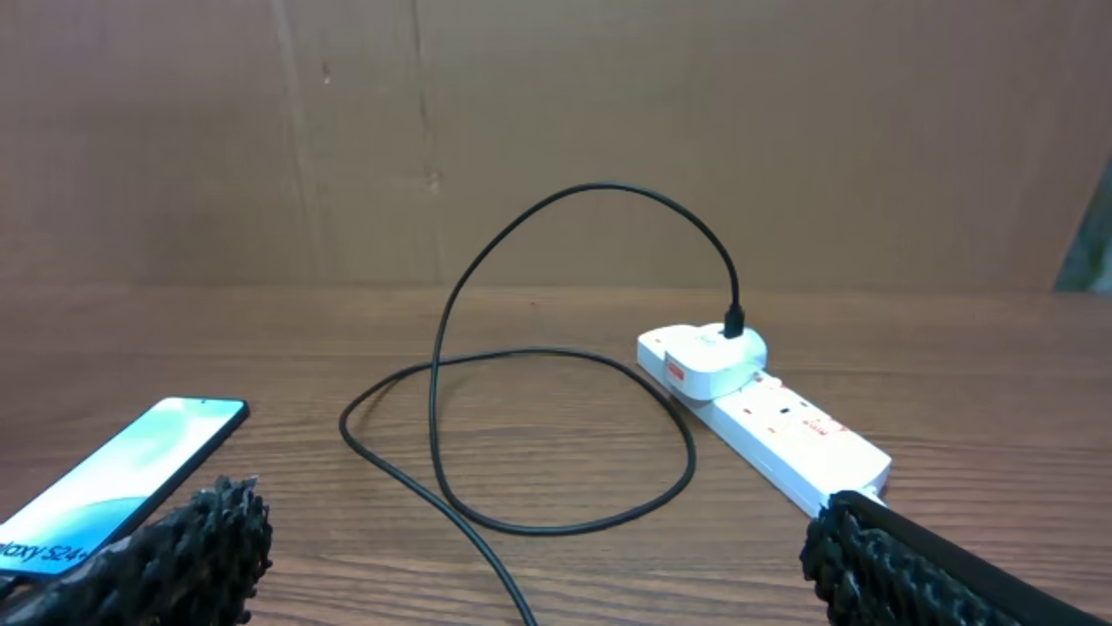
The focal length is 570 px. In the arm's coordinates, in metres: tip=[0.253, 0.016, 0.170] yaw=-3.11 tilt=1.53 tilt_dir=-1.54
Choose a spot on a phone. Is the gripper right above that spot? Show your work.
Phone: at (101, 498)
Where the gripper would land: below the picture
Gap right in the picture ≈ -0.280 m
Gap up in the picture ≈ 0.185 m
Picture right, in the arm's axes = (cos(yaw), sin(yaw)) = (cos(-3.11), sin(-3.11)) = (-1.000, -0.032)
Picture up, in the arm's axes = (-sin(yaw), cos(yaw)) = (0.032, -1.000)
Move = gap right × picture right + gap up × picture up = -0.280 × (-1.000, -0.032) + 0.185 × (0.032, -1.000) = (0.286, -0.176) m
Target = tip + move = (0.253, 0.016) + (0.286, -0.176) = (0.539, -0.160) m
Distance to move = √(0.286² + (-0.176)²) = 0.336 m
Lined up (within 0.02 m)? 0.336 ≥ 0.02, so no
